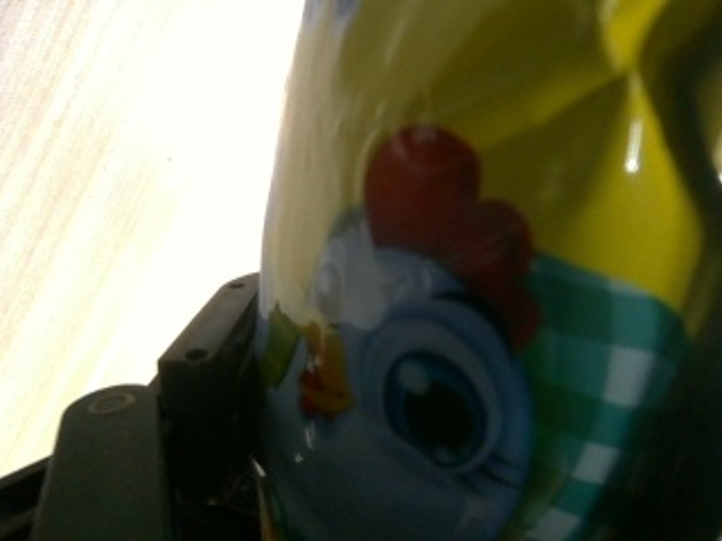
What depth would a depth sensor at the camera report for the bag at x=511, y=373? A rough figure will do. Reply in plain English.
I'd say 5 centimeters.
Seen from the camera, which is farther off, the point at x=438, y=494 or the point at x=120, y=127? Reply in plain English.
The more distant is the point at x=120, y=127.
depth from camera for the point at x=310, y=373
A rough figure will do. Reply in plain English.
Estimated at 7 centimeters.
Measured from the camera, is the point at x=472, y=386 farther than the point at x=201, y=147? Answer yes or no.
No.
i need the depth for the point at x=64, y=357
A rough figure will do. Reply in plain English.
I'd estimate 23 centimeters.
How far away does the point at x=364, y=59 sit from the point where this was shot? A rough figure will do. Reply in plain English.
Roughly 6 centimeters.
